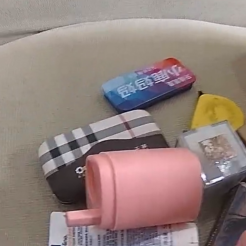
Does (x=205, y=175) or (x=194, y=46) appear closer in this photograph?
(x=205, y=175)

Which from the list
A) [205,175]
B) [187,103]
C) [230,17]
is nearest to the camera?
[205,175]

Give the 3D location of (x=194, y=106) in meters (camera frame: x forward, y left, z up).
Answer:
(0.298, -0.069, 0.018)

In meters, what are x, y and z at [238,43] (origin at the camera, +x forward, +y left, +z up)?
(0.385, -0.150, 0.112)

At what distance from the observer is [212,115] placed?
27.0 centimetres

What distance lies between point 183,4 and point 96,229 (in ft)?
1.15

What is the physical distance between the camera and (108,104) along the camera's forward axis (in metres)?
0.30

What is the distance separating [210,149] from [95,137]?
0.09m

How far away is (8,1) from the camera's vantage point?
0.40m

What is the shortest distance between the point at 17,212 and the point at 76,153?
0.07 m

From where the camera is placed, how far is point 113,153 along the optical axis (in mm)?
194

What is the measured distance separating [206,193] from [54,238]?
0.12 meters

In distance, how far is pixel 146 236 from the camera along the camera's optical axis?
0.663 ft

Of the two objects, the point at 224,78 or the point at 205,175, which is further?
the point at 224,78

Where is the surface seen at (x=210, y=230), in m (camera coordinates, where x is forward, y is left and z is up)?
(0.219, -0.067, -0.081)

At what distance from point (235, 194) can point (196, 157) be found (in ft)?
0.17

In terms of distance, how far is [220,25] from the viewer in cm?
41.4

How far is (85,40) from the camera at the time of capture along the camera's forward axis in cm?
36.8

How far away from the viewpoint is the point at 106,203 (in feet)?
0.59

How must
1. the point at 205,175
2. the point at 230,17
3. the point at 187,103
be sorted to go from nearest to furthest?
1. the point at 205,175
2. the point at 187,103
3. the point at 230,17

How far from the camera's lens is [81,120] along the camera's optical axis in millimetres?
283

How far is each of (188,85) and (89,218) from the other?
0.17m

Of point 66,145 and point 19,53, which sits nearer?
point 66,145
